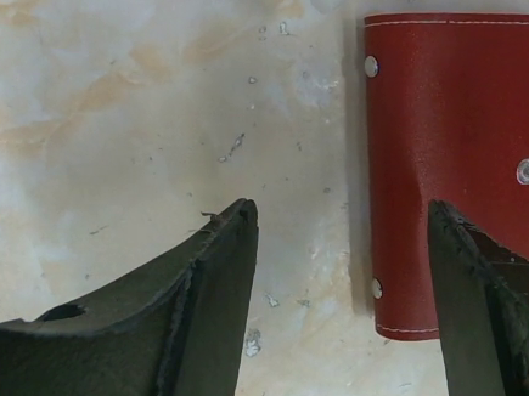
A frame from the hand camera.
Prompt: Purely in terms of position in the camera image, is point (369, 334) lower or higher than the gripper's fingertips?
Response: In the camera image, point (369, 334) appears lower than the gripper's fingertips.

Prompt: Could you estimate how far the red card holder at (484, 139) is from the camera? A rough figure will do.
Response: 17 cm or so.

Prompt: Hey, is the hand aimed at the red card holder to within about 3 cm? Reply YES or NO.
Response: NO.

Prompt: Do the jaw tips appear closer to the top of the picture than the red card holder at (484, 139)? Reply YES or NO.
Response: NO.

